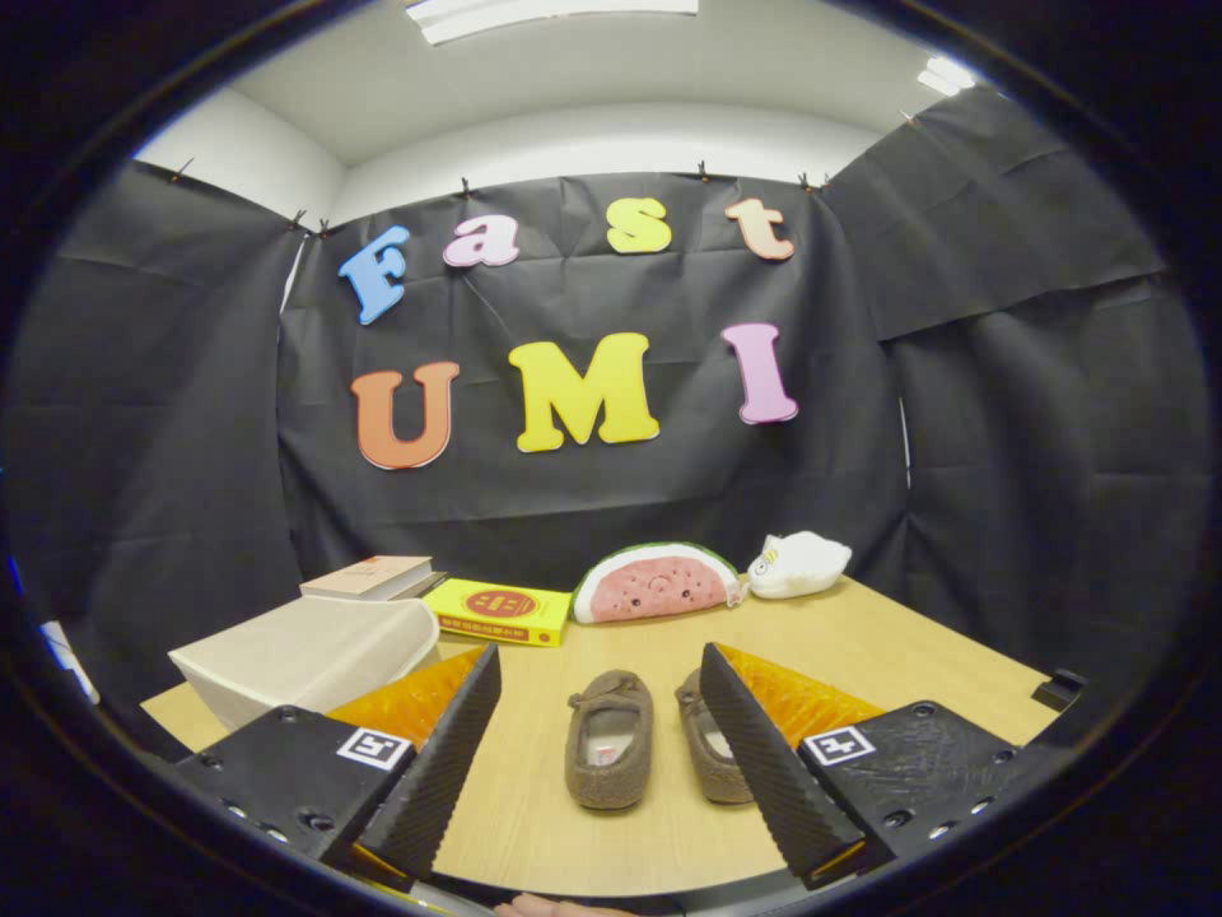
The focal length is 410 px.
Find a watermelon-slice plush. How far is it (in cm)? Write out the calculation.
Location: (656, 586)
Edge pixels: (576, 589), (735, 573)
Span in the image = sqrt((735 - 576)^2 + (589 - 573)^2) = 160 px
Actual span: about 28.5 cm
Distance = focal length * actual span / span in the image = 410 * 28.5 / 160 = 73.0 cm
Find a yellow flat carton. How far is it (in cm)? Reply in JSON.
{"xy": [499, 611], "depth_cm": 62.8}
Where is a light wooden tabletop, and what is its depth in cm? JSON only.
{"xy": [906, 650], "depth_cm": 40.1}
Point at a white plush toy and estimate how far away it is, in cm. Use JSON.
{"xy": [798, 564], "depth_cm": 66.7}
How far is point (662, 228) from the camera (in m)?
1.046
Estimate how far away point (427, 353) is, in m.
1.047
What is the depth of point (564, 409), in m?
1.029
